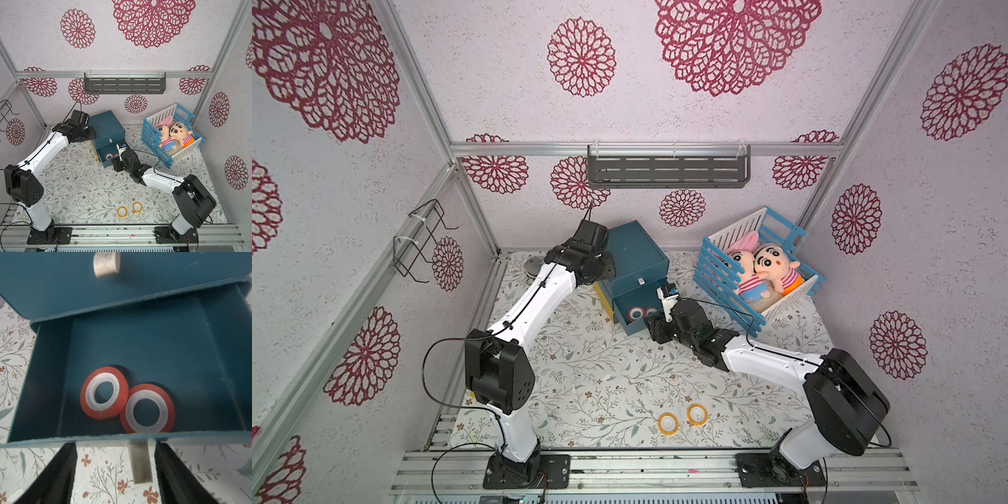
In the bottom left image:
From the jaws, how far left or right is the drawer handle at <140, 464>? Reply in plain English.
The sideways correction needed to align the end effector with the drawer handle at <140, 464> is 1.7cm to the right.
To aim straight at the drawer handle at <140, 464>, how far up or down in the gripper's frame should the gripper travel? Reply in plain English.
To bring the jaws onto the drawer handle at <140, 464> vertically in the wrist view, the gripper should travel 1.7cm down.
